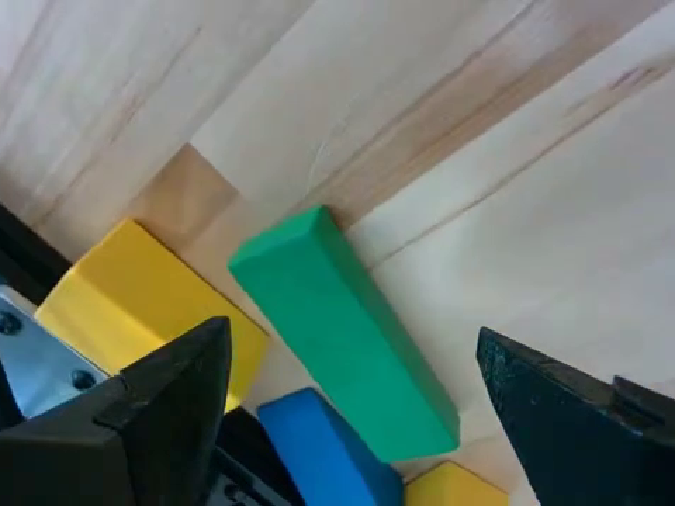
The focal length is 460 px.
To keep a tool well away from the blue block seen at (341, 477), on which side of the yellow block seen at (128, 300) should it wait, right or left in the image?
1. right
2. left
2
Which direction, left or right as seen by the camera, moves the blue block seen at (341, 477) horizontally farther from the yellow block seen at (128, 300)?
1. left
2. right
2
